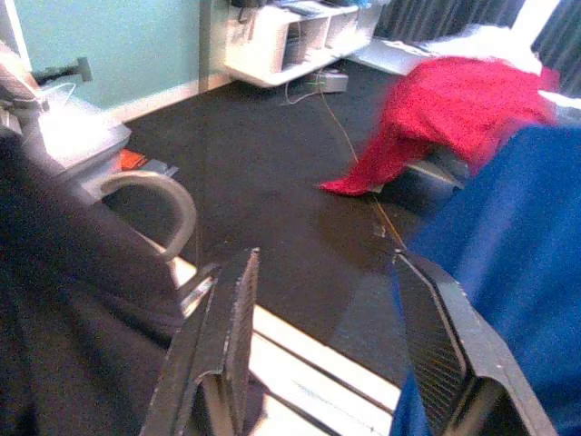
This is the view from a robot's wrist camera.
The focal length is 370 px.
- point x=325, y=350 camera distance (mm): 967
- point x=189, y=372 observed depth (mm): 67
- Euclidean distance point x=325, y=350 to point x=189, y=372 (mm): 965
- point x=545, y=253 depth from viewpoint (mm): 264
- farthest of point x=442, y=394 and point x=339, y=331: point x=339, y=331
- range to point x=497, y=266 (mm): 293
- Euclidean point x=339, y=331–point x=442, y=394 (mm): 990
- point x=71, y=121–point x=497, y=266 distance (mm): 1034
